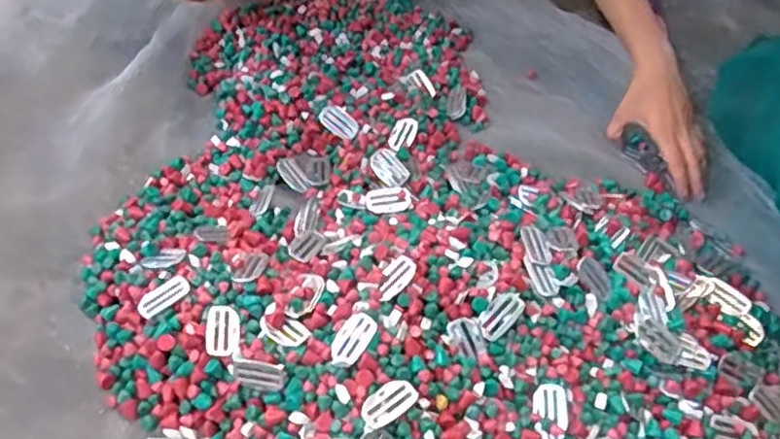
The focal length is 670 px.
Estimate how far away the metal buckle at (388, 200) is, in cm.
71.7
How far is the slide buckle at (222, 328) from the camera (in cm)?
58.1
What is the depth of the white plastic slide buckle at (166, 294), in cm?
61.2
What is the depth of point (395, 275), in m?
0.60
